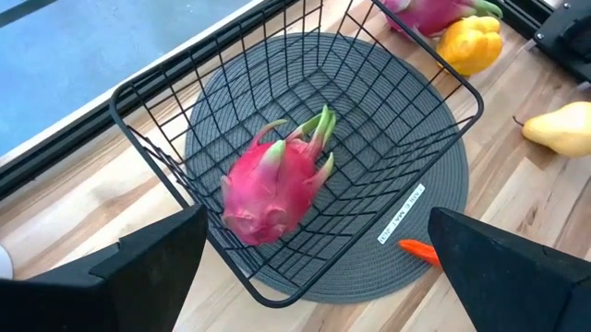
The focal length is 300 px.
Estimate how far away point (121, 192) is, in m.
0.343
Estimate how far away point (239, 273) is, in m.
0.215
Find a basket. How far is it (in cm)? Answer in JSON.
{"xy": [315, 56], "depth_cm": 43.6}
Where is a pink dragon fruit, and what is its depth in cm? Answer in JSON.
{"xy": [273, 181], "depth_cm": 27.5}
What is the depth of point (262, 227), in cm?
27.1
